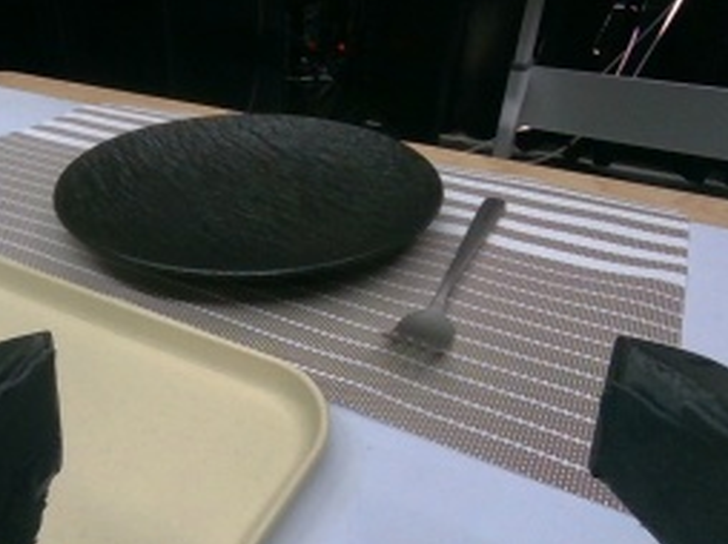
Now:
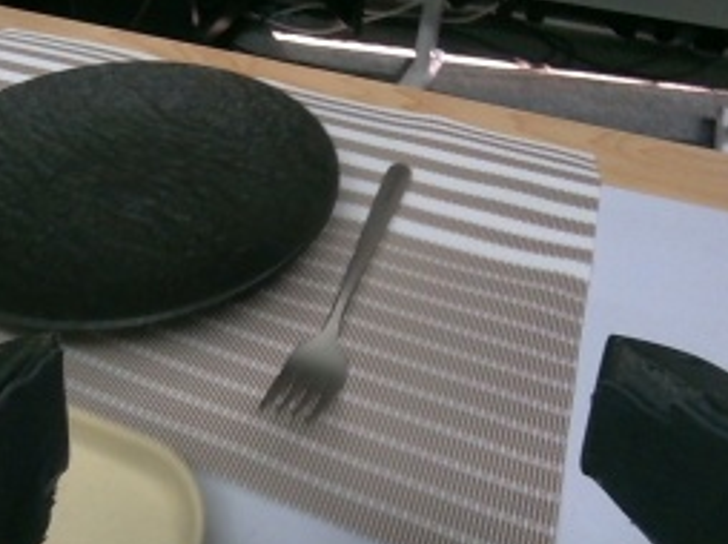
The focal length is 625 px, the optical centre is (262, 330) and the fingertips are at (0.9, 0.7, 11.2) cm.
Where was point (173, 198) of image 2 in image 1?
[291, 208]
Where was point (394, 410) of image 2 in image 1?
[501, 368]
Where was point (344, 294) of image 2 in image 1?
[448, 283]
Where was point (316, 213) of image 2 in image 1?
[422, 215]
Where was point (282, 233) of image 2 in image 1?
[390, 228]
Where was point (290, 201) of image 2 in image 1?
[397, 210]
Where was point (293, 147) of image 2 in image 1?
[399, 174]
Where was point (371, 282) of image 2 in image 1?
[472, 276]
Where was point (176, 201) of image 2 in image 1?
[293, 210]
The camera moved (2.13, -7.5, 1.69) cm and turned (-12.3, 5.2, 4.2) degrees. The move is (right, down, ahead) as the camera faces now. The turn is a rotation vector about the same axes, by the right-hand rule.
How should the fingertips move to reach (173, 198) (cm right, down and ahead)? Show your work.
In image 1: (291, 208)
Lens distortion: small
Without the rotation = (291, 208) rotated by (12.3, -5.2, -4.2) degrees = (219, 60)
Parallax in y = 60 − 198 = -138 px
Pixels from centre = 60 − 330 = -270 px
Depth = (focal length × move down − pixels from centre × move ahead) / parallax = (625 × (-7.5) − (-270) × 1.69) / (-138) = (-4687.5 − (-456.3)) / (-138) = -4231.2 / (-138) = 30.7 cm
Right of the camera = (x − centre x) × depth / focal length = (173 − 262) × 30.7 / 625 = -4.4 cm
Down from the camera = (y − centre y) × depth / focal length = (198 − 330) × 30.7 / 625 = -6.5 cm
Offset = (right, down, depth) − fingertips = (-4.4, -6.5, 30.7) − (0.9, 0.7, 11.2) = (-5.3, -7.2, 19.5) cm
Between the fingers? no
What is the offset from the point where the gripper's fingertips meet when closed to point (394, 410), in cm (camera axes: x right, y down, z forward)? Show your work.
In image 1: (501, 368)
Lens distortion: small
Without the rotation = (501, 368) rotated by (12.3, -5.2, -4.2) degrees = (438, 219)
Parallax in y = 219 − 410 = -191 px
Pixels from centre = 219 − 330 = -111 px
Depth = (focal length × move down − pixels from centre × move ahead) / parallax = (625 × (-7.5) − (-111) × 1.69) / (-191) = (-4687.5 − (-187.59)) / (-191) = -4499.91 / (-191) = 23.6 cm
Right of the camera = (x − centre x) × depth / focal length = (394 − 262) × 23.6 / 625 = 5.0 cm
Down from the camera = (y − centre y) × depth / focal length = (410 − 330) × 23.6 / 625 = 3.0 cm
Offset = (right, down, depth) − fingertips = (5.0, 3.0, 23.6) − (0.9, 0.7, 11.2) = (4.1, 2.3, 12.4) cm
Between the fingers? no
